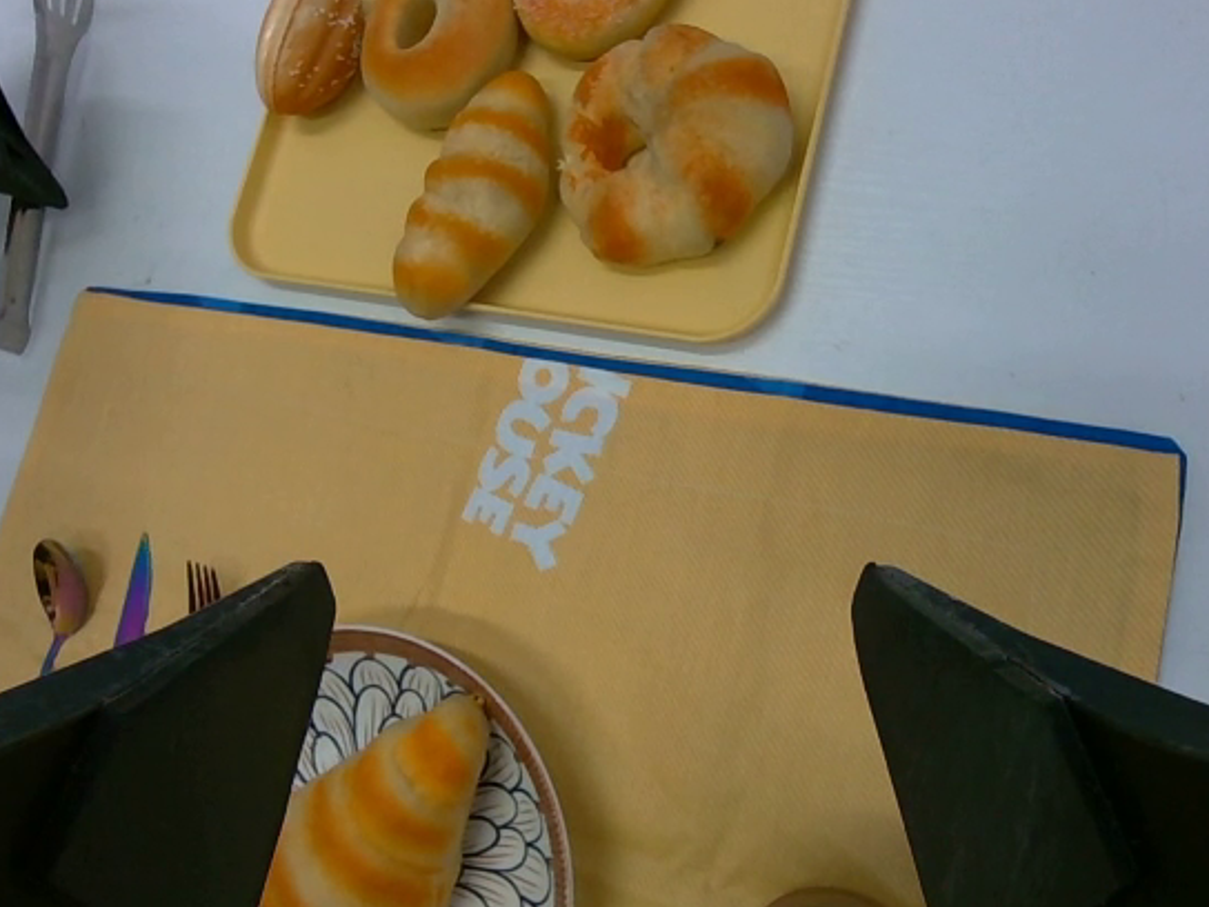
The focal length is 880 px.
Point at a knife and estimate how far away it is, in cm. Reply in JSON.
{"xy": [141, 579], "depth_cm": 46.2}
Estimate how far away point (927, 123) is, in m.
0.378
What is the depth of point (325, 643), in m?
0.147
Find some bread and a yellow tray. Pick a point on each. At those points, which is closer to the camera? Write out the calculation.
Bread: at (483, 201), depth ≈ 39.7 cm
Yellow tray: at (334, 178), depth ≈ 47.7 cm
Compare the depths: 39.7 < 47.7
Answer: bread
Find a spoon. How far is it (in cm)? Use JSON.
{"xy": [63, 590], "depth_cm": 45.5}
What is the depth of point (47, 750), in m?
0.073
